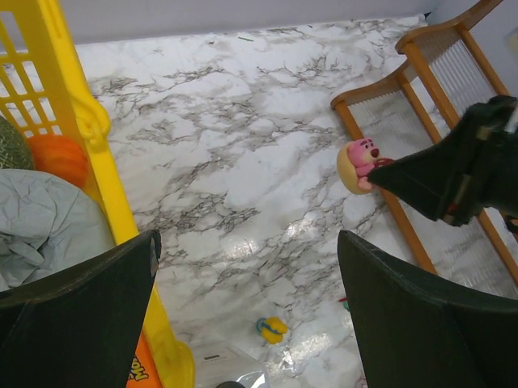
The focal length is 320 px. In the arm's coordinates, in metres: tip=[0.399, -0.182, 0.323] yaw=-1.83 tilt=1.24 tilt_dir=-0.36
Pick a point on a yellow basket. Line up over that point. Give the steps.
Yellow basket: at (49, 100)
Going straight down, the gripper lands at: (193, 288)
Error right in the image: about -0.174 m
Error up in the image: about 0.179 m
Image right, in the arm's axes = (cos(yaw), sin(yaw)) = (cos(-1.83), sin(-1.83)) = (-0.256, -0.967)
Image up, in the arm's axes = (-sin(yaw), cos(yaw)) = (0.967, -0.256)
Move = error right * image right + error up * image up = -0.174 * (-0.256, -0.967) + 0.179 * (0.967, -0.256) = (0.218, 0.122) m
New position = tip + move = (0.399, -0.182) + (0.218, 0.122) = (0.617, -0.060) m
Length of the move = sqrt(0.218^2 + 0.122^2) = 0.250 m
Lined up to begin with (within 0.02 m)? 0.250 >= 0.02, so no
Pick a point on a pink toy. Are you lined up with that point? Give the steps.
Pink toy: at (364, 153)
Going straight down, the gripper lands at: (193, 288)
Error right in the image: about 0.154 m
Error up in the image: about 0.126 m
Image right, in the arm's axes = (cos(yaw), sin(yaw)) = (cos(-1.83), sin(-1.83)) = (-0.256, -0.967)
Image up, in the arm's axes = (-sin(yaw), cos(yaw)) = (0.967, -0.256)
Move = error right * image right + error up * image up = 0.154 * (-0.256, -0.967) + 0.126 * (0.967, -0.256) = (0.082, -0.181) m
New position = tip + move = (0.399, -0.182) + (0.082, -0.181) = (0.481, -0.363) m
Length of the move = sqrt(0.082^2 + (-0.181)^2) = 0.199 m
Lined up (within 0.02 m)? 0.199 >= 0.02, so no
